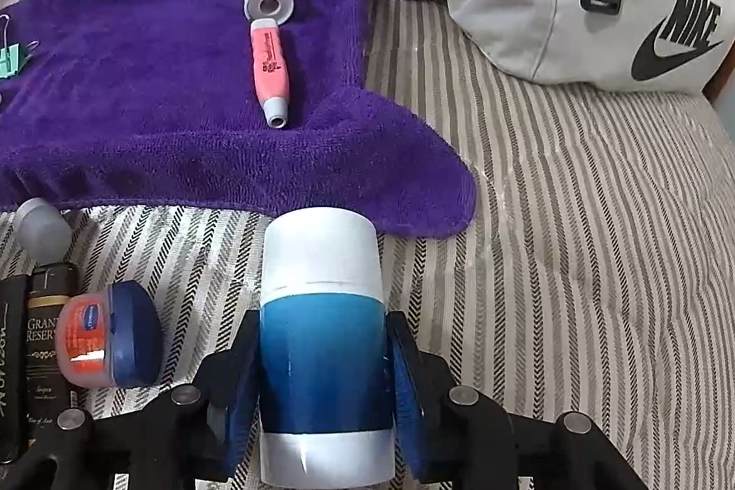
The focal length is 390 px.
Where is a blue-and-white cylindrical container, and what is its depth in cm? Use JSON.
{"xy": [325, 364], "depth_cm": 8.9}
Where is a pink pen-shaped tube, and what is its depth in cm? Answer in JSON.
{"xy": [270, 64], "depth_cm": 17.5}
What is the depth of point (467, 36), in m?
0.224
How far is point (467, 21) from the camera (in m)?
0.198
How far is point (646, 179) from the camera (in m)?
0.162
